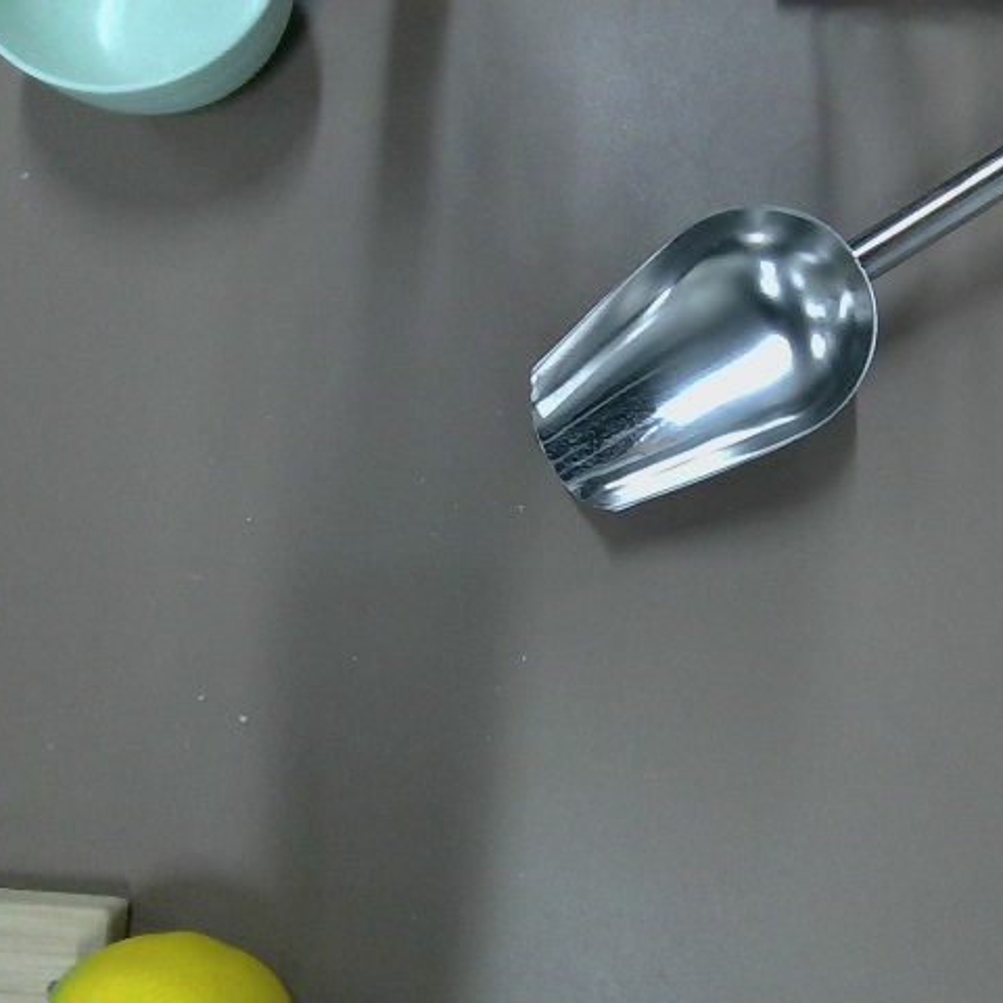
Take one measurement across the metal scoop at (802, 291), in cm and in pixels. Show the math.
True span ≈ 8.4 cm
Edges: (764, 207), (851, 399)
Apparent span = √((851 − 764)² + (399 − 207)²) = 211 px
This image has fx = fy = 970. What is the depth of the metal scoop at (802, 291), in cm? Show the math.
Depth = focal length × true span ÷ apparent span = 970 × 8.4 ÷ 211 = 38.6 cm
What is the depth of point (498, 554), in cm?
40.8
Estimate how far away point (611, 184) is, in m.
0.430
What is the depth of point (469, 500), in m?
0.411
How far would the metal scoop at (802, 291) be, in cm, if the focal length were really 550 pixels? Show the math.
Depth = focal length × true span ÷ apparent span = 550 × 8.4 ÷ 211 = 21.9 cm
